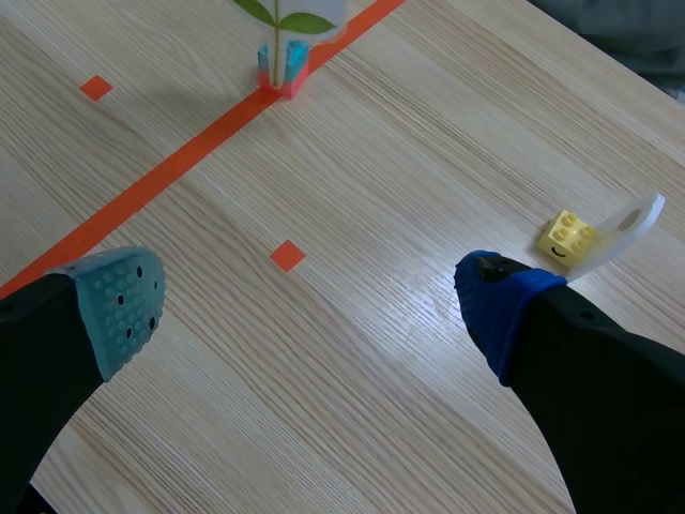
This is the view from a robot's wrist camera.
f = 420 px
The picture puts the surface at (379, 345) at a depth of 30.4 centimeters.
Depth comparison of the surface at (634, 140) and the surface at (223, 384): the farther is the surface at (634, 140).
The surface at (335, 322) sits 30.6 centimeters from the camera.
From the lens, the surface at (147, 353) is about 27.9 centimeters away.
